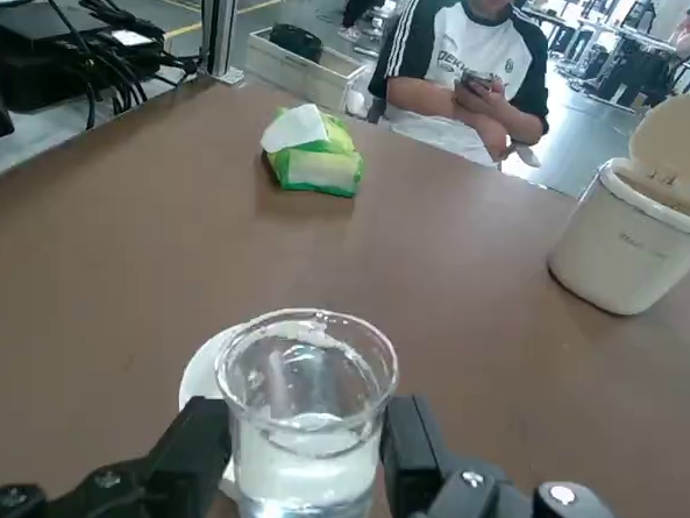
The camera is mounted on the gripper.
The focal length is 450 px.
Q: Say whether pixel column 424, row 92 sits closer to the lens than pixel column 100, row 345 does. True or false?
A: false
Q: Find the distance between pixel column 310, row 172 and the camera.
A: 536 mm
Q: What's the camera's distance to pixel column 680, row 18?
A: 4824 mm
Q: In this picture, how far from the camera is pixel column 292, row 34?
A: 1816 mm
